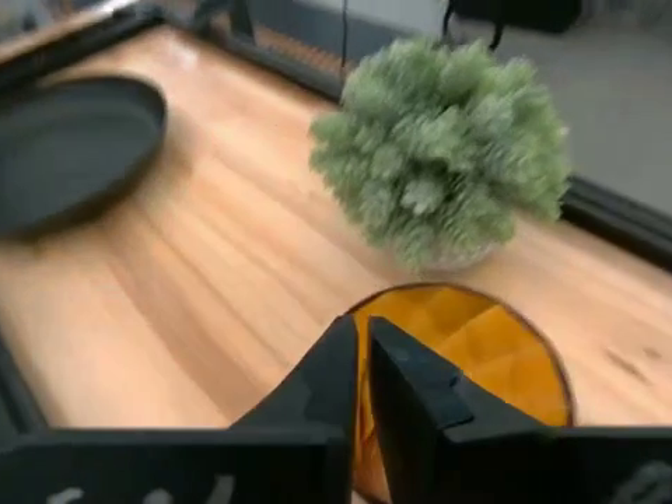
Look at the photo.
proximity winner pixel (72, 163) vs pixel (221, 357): pixel (221, 357)
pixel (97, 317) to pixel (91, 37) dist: 50.1 centimeters
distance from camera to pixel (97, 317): 33.4 centimeters
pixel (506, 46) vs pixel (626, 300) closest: pixel (626, 300)
